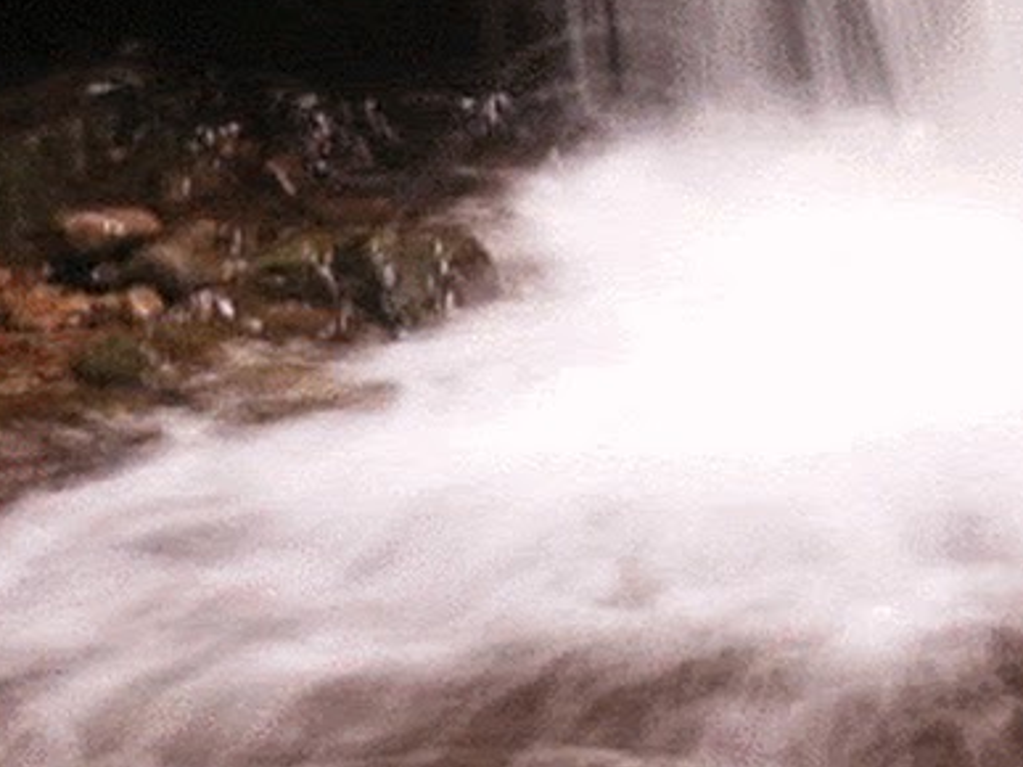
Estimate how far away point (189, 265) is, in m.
5.422
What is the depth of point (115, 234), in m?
5.566
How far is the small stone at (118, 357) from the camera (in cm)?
485.5
